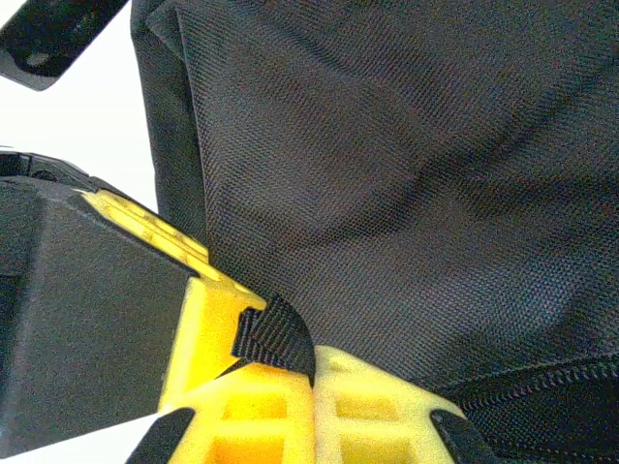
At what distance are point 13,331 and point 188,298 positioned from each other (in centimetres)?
3.6

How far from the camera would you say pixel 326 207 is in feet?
0.400

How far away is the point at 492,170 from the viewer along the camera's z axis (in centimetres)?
11.5

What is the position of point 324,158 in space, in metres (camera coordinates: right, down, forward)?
(0.005, -0.024, 0.124)

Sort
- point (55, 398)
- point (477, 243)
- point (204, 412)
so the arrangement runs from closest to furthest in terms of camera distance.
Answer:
point (204, 412)
point (55, 398)
point (477, 243)

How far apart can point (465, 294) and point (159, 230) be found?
0.100m

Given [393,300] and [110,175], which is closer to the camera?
[393,300]

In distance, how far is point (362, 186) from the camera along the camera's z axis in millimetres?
121

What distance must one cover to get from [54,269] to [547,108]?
135 millimetres

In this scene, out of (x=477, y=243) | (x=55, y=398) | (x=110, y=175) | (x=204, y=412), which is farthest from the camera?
(x=110, y=175)

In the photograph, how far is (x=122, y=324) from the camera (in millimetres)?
87

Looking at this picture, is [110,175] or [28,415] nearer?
[28,415]

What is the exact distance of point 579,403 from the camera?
0.355 ft

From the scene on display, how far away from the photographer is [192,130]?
0.556 ft

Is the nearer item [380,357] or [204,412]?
[204,412]

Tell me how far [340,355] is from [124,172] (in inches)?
8.63

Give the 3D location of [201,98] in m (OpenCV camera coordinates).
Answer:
(-0.035, -0.044, 0.125)

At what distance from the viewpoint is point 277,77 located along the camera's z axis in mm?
125

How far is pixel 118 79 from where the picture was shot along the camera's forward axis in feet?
0.847

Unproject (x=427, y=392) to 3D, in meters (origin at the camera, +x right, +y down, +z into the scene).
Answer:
(0.022, 0.029, 0.069)

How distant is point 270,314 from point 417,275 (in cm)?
5.9

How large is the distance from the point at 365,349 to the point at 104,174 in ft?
0.719

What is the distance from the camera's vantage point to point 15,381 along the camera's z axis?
80 mm
